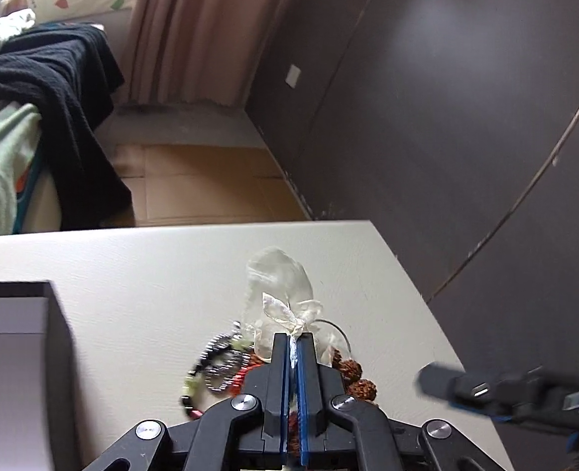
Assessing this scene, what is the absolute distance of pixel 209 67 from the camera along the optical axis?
4.263 ft

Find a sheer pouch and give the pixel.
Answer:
(284,295)

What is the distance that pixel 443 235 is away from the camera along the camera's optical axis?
2.051ft

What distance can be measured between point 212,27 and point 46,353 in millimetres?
1478

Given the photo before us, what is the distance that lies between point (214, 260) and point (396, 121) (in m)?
0.67

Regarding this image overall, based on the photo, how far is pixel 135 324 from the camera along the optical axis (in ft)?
0.60

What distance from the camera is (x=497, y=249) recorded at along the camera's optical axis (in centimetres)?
50.8

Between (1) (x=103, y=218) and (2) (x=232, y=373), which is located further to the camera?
(1) (x=103, y=218)

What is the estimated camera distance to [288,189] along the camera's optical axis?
117.4 centimetres

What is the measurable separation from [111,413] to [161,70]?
144.4 cm

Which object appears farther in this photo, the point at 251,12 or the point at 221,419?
the point at 251,12

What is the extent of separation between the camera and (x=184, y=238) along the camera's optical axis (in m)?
0.25

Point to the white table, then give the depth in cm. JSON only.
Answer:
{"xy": [139, 275], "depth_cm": 21.3}

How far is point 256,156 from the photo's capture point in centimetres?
128.3

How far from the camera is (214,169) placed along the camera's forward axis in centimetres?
112.3

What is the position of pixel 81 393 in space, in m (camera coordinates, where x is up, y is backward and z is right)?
(-0.092, -0.136, -0.127)

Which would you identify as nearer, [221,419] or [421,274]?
[221,419]

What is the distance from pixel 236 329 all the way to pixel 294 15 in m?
1.40

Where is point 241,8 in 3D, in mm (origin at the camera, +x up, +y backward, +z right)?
(1042, -1105, -215)
